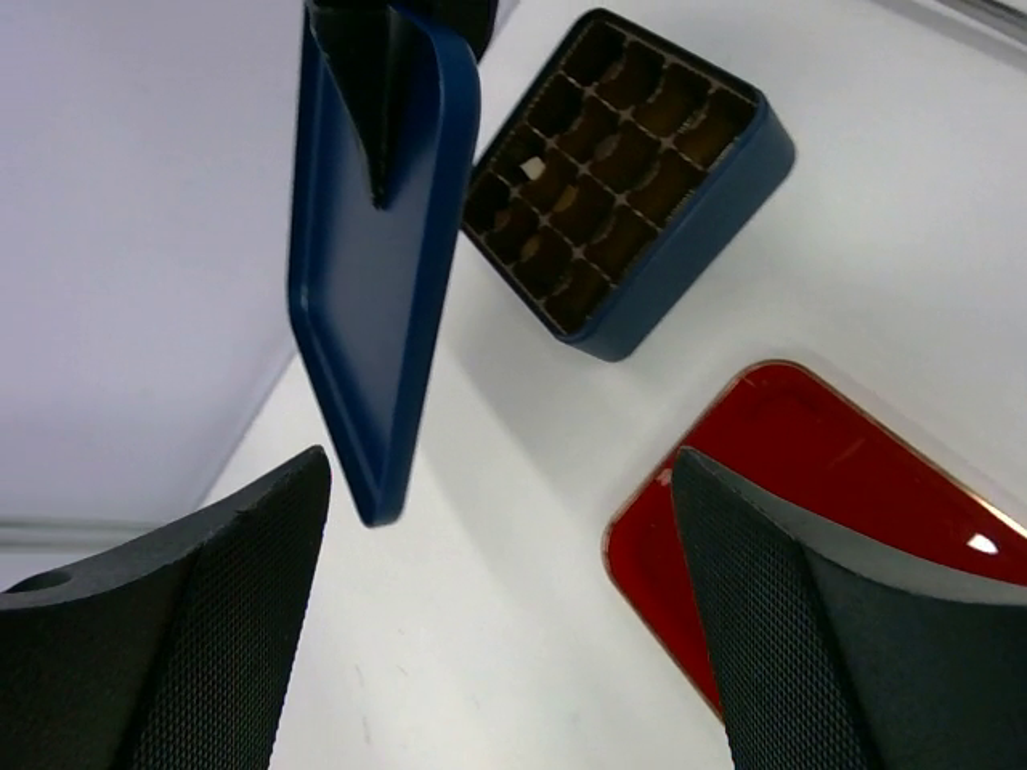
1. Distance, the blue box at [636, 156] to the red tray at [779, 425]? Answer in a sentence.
The real-world distance between the blue box at [636, 156] and the red tray at [779, 425] is approximately 19.4 centimetres.
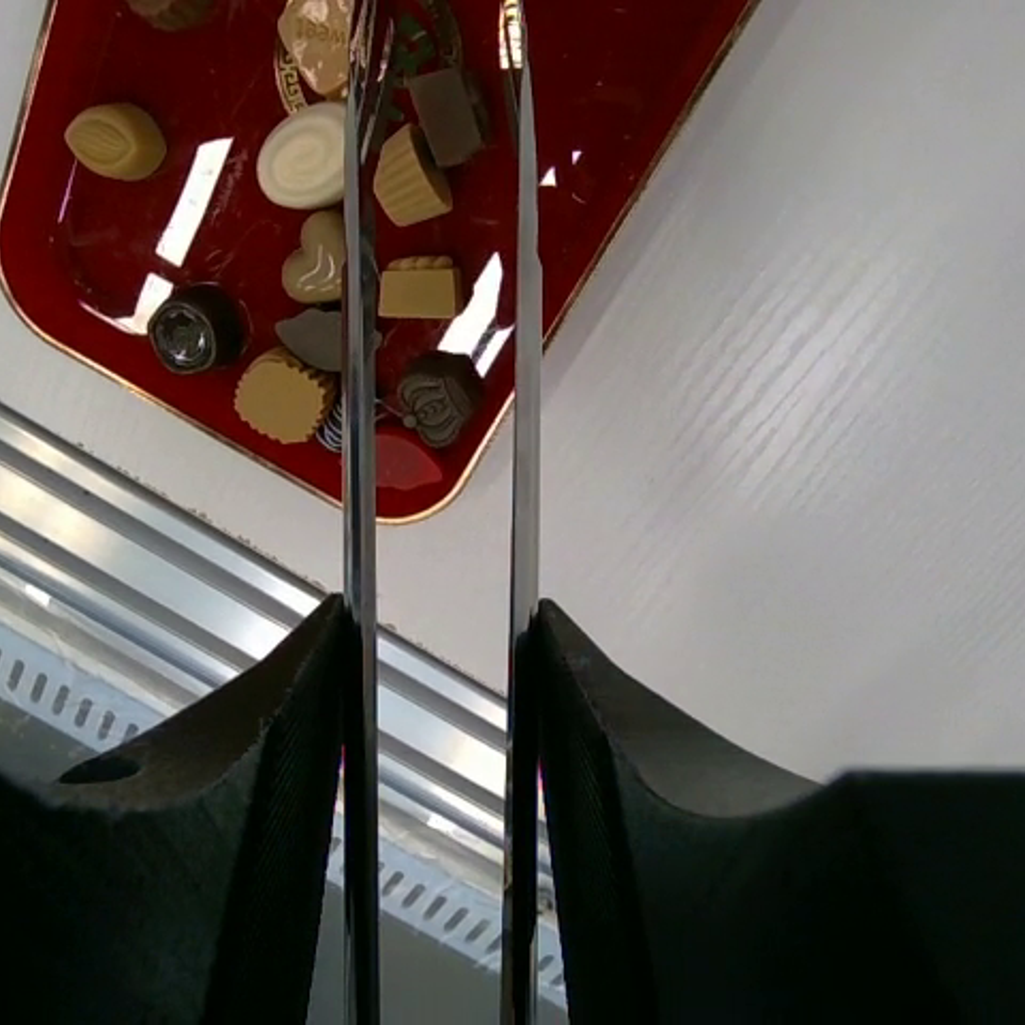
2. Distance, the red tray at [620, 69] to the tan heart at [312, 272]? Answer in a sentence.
The real-world distance between the red tray at [620, 69] and the tan heart at [312, 272] is approximately 10.4 centimetres.
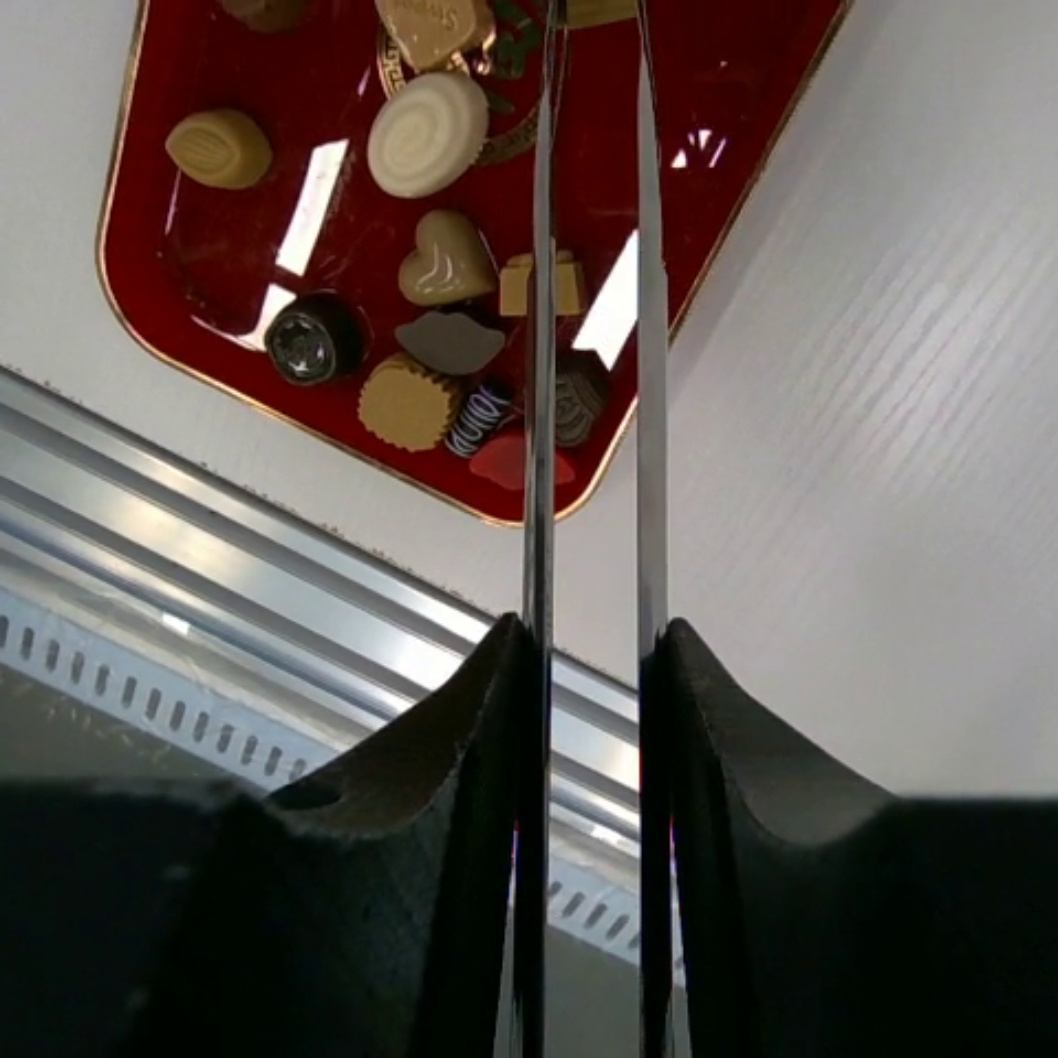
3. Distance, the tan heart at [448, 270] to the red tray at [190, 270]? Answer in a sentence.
The real-world distance between the tan heart at [448, 270] and the red tray at [190, 270] is approximately 8.9 centimetres.
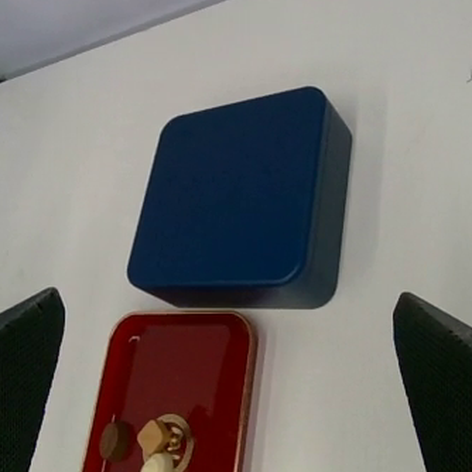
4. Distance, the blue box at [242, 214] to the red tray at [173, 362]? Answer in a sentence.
The real-world distance between the blue box at [242, 214] and the red tray at [173, 362] is approximately 16.3 centimetres.
